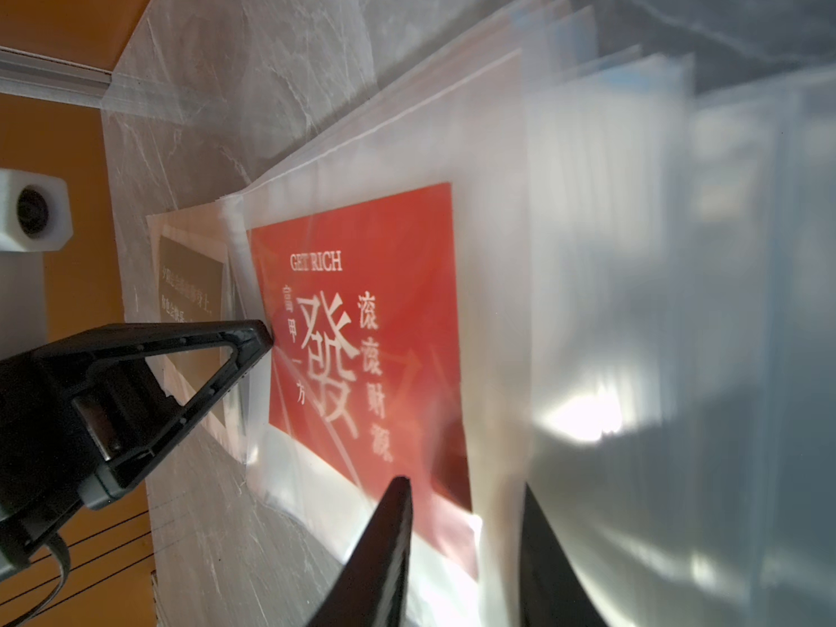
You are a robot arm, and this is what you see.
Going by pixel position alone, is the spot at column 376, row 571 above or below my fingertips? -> In the 2D image, the spot at column 376, row 571 is below the fingertips.
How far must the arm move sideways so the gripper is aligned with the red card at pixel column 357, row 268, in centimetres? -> 3 centimetres left.
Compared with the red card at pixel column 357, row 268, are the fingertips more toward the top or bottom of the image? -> The fingertips are closer to the bottom edge than the red card at pixel column 357, row 268.
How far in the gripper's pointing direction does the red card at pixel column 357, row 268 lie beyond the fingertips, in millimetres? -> About 49 millimetres, forward only.
